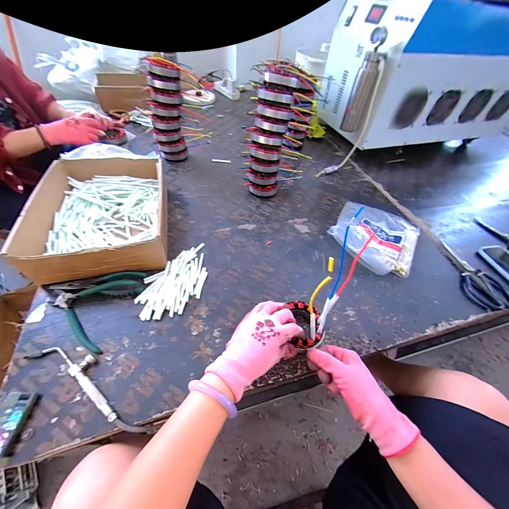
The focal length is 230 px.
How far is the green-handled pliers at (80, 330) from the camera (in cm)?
39.4
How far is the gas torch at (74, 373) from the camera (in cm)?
33.7
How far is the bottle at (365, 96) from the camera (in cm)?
75.3
